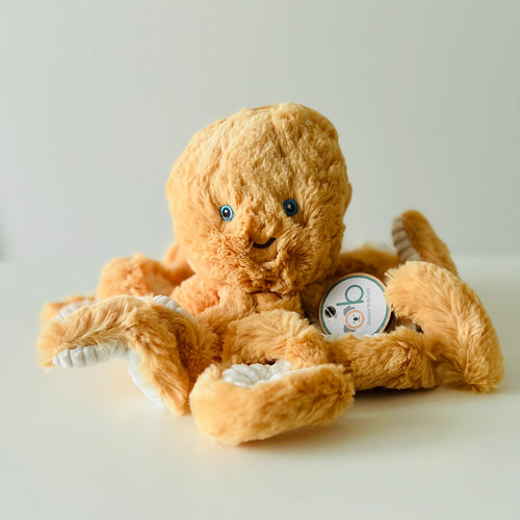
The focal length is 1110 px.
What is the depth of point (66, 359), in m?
0.718
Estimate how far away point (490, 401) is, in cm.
75.5
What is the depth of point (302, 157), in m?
0.797
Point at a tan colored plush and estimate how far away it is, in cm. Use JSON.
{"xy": [276, 288], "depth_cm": 80.4}
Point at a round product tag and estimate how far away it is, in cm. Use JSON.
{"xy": [355, 306], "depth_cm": 81.4}
